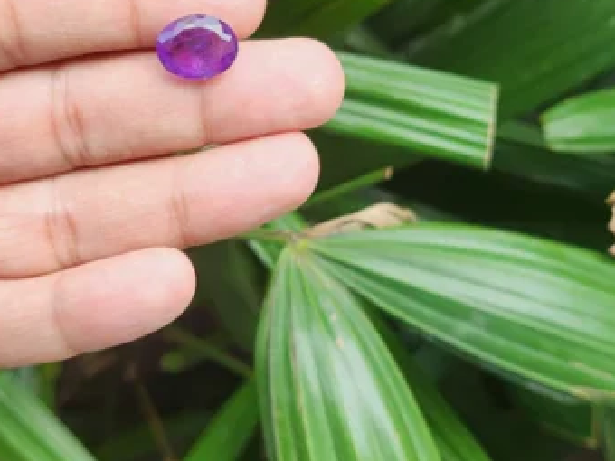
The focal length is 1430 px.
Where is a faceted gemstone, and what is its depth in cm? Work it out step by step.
Location: (198, 47)
Edge pixels: (158, 49), (239, 46)
Size in pixels = √((239 − 158)² + (49 − 46)²) = 81 px
Physical size ≈ 1.5 cm
Distance = focal length × physical size ÷ size in pixels = 1430 × 1.5 ÷ 81 = 26.5 cm
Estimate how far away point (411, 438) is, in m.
0.273
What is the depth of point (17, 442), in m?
0.309
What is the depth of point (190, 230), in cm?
28.0
